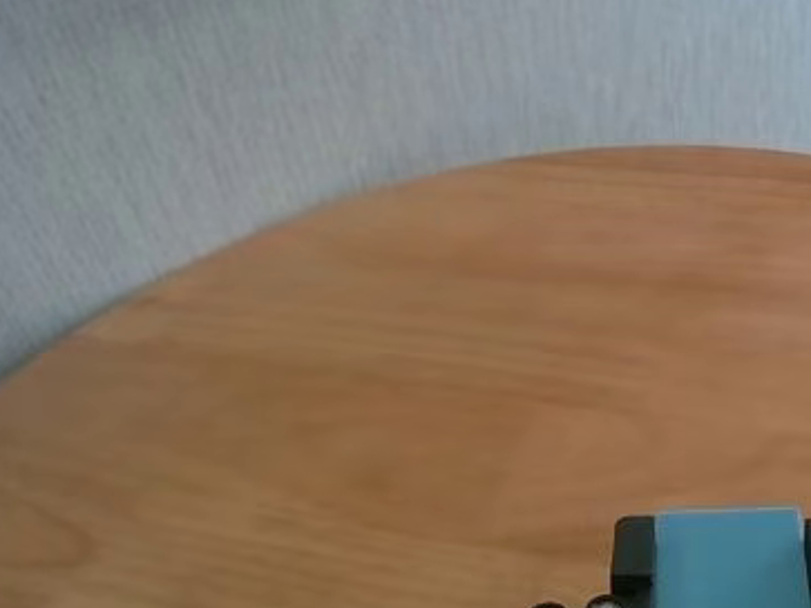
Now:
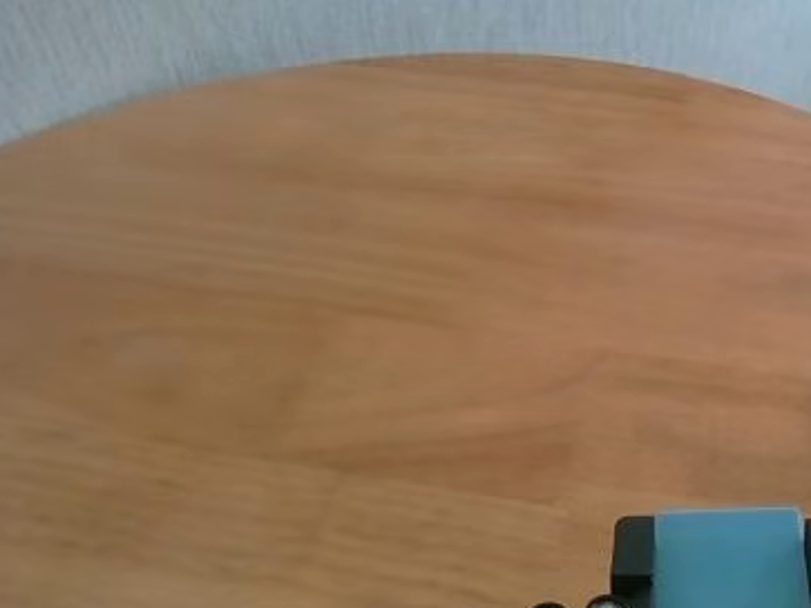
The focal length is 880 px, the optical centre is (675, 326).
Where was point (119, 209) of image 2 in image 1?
[321, 306]
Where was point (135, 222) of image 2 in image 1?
[336, 318]
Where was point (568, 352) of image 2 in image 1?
[753, 437]
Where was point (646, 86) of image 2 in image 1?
[798, 171]
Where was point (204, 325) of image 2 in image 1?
[406, 415]
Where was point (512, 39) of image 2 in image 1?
[652, 128]
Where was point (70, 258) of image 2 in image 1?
[282, 353]
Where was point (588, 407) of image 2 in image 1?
[779, 493]
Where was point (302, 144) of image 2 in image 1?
[479, 239]
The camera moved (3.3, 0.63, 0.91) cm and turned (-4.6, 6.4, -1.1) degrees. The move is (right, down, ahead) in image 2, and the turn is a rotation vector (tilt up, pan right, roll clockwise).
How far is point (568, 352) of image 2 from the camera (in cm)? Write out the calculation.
Same point in image 1: (753, 437)
Lens distortion: small
Without the rotation = (753, 437) rotated by (4.6, -6.4, 1.1) degrees = (653, 366)
Disparity in x = 653 - 568 = 85 px
Pixels from centre = 653 - 675 = -22 px
Depth = (focal length * move right - pixels from centre * move ahead) / disparity = (880 * 3.3 - (-22) * 0.91) / 85 = (2904 - (-20.02)) / 85 = 2924.02 / 85 = 34.4 cm
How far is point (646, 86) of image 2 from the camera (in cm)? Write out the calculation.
Same point in image 1: (798, 171)
Lens distortion: small
Without the rotation = (798, 171) rotated by (4.6, -6.4, 1.1) degrees = (704, 100)
Disparity in x = 704 - 646 = 58 px
Pixels from centre = 704 - 675 = 29 px
Depth = (focal length * move right - pixels from centre * move ahead) / disparity = (880 * 3.3 - 29 * 0.91) / 58 = (2904 - 26.39) / 58 = 2877.61 / 58 = 49.6 cm
